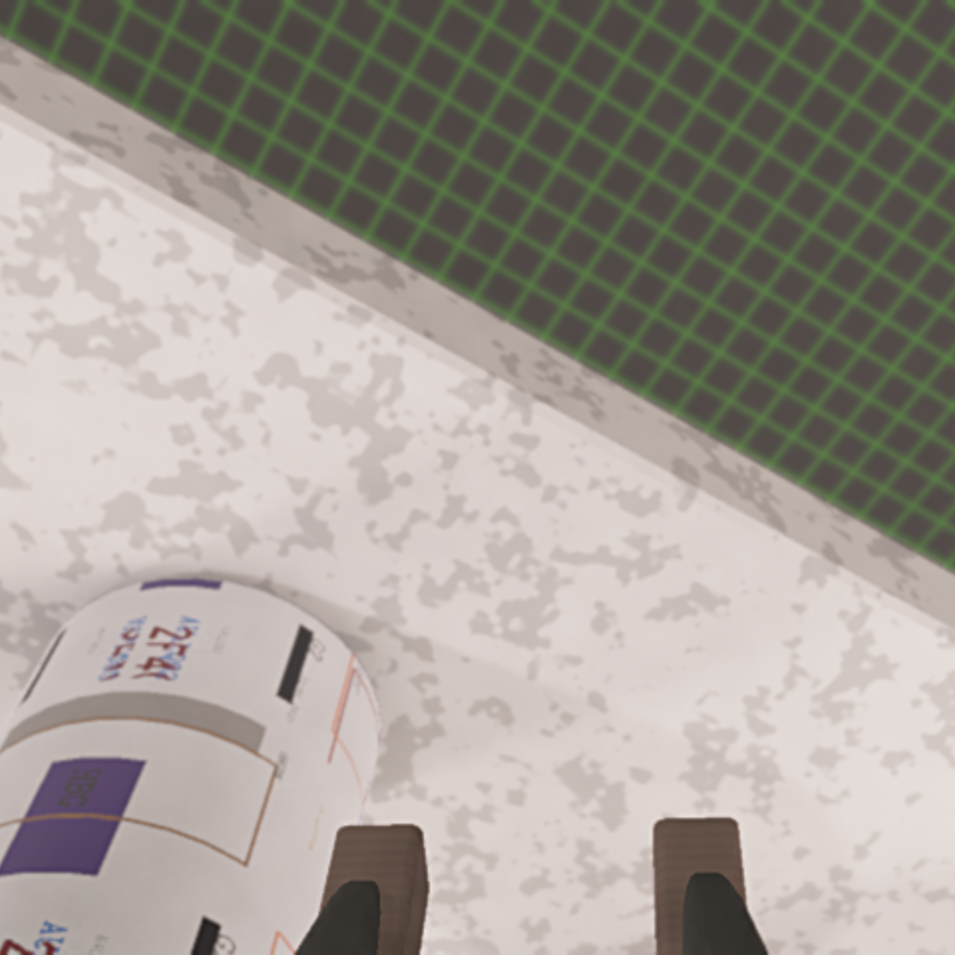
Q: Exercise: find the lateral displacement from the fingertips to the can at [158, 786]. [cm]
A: 7.1cm left
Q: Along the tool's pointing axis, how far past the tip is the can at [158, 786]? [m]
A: 0.077m
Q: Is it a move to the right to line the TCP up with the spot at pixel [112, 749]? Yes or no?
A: No
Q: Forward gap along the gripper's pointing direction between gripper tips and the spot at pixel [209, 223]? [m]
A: 0.143m
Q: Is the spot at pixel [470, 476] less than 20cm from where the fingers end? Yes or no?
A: Yes
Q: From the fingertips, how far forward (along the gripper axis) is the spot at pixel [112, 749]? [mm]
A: 85mm
